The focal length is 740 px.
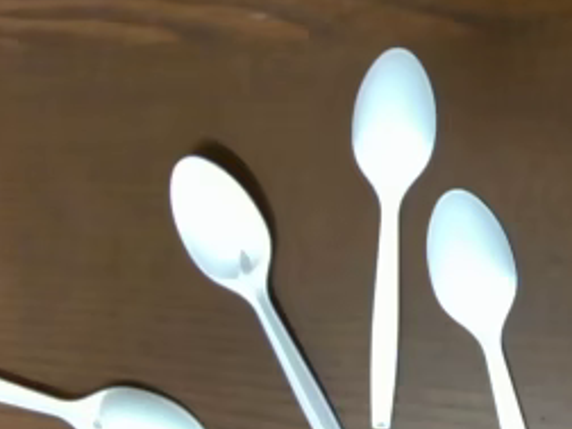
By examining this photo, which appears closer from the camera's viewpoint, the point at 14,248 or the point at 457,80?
the point at 457,80

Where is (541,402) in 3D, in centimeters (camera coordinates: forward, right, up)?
(30.2, 11.0, -8.2)

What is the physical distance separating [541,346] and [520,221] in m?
0.06

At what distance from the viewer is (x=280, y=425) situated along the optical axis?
339mm

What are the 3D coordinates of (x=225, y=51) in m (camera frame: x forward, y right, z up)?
(0.357, -0.025, 0.073)

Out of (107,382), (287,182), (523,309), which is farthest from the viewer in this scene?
(107,382)

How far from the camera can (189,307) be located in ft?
1.17

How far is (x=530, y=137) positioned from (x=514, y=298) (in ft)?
0.23

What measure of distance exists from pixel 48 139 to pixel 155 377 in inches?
4.82

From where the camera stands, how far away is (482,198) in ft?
1.03

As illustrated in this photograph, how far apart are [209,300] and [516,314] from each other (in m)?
0.14

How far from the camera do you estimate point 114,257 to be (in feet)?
1.21

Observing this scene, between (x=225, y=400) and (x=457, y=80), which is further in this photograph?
(x=225, y=400)

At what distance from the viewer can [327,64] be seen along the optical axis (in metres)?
0.34

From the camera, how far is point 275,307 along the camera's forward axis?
0.34 metres

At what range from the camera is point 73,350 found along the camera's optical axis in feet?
1.23

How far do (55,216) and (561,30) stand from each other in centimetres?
24.8

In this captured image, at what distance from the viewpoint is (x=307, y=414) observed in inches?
13.15

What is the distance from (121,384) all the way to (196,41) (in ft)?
0.53

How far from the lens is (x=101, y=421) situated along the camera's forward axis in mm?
364

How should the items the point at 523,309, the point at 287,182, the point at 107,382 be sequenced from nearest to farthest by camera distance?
1. the point at 523,309
2. the point at 287,182
3. the point at 107,382

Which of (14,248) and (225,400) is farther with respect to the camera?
(14,248)

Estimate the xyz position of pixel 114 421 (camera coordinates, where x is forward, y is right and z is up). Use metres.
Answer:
(0.362, -0.078, -0.097)
